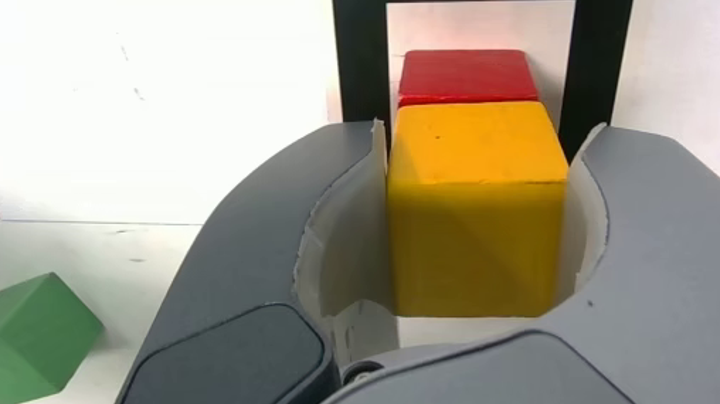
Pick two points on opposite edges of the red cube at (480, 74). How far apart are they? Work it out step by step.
Real size ≈ 3.8 cm
Opposite edges: (402, 78), (530, 73)
Size in the image = √((530 − 402)² + (78 − 73)²) = 128 px
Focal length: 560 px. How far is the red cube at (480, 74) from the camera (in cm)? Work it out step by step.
Depth = focal length × real size / size in the image = 560 × 3.8 / 128 = 16.6 cm
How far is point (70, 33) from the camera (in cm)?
19.8
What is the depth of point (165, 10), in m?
0.191
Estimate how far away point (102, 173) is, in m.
0.229
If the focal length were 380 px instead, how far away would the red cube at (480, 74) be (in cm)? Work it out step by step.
Depth = focal length × real size / size in the image = 380 × 3.8 / 128 = 11.3 cm
